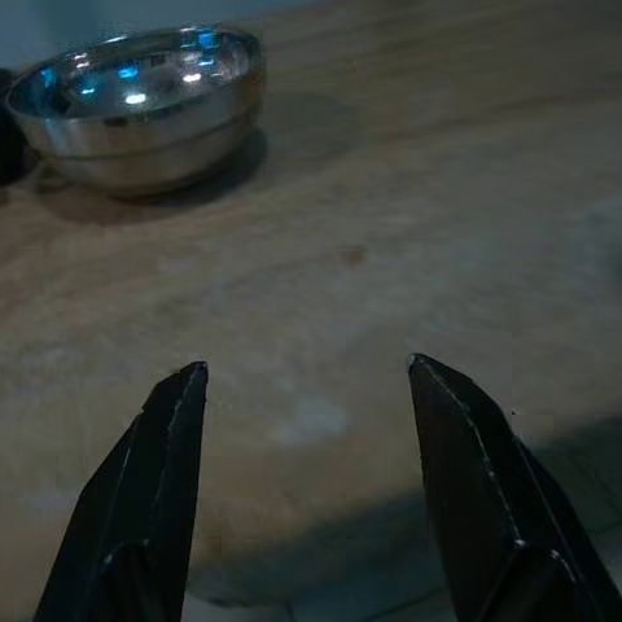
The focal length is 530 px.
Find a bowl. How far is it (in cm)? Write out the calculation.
Position in the image: (154, 130)
Edges: (26, 135), (262, 92)
Size in pixels = √((262 - 26)² + (135 - 92)²) = 240 px
True size ≈ 13.9 cm
Depth = focal length · true size / size in pixels = 530 · 13.9 / 240 = 30.7 cm
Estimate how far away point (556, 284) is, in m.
0.230
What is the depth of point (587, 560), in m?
0.063
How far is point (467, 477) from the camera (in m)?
0.080
